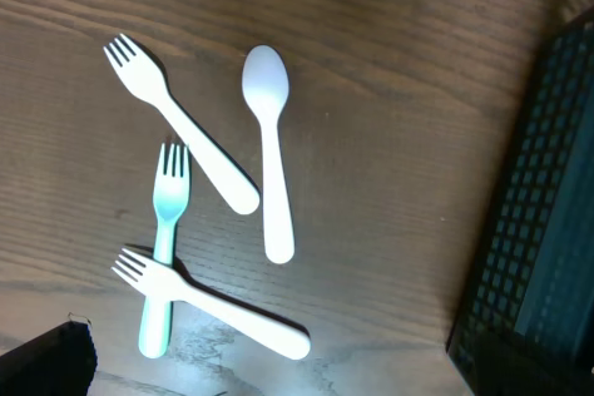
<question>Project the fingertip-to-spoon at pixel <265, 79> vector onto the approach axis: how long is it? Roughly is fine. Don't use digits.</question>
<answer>twenty-three centimetres</answer>
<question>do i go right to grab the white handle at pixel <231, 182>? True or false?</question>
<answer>false</answer>
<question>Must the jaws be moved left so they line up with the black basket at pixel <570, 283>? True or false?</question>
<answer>false</answer>
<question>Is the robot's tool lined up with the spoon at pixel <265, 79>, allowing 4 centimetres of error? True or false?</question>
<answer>true</answer>
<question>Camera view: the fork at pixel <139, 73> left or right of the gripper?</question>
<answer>left</answer>
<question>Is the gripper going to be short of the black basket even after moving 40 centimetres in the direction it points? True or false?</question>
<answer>false</answer>
